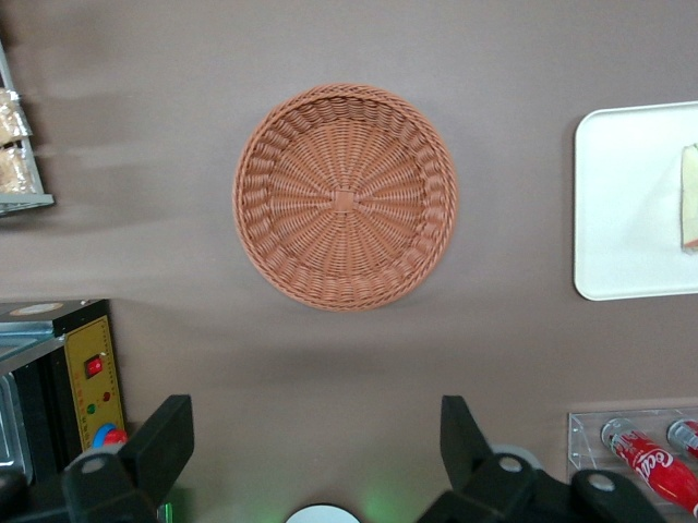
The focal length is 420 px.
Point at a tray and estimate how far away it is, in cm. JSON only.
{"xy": [626, 195], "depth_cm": 58.7}
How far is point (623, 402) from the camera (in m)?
0.641
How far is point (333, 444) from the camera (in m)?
0.667
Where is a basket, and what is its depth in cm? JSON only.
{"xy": [345, 197], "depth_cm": 59.0}
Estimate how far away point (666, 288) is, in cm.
60.7
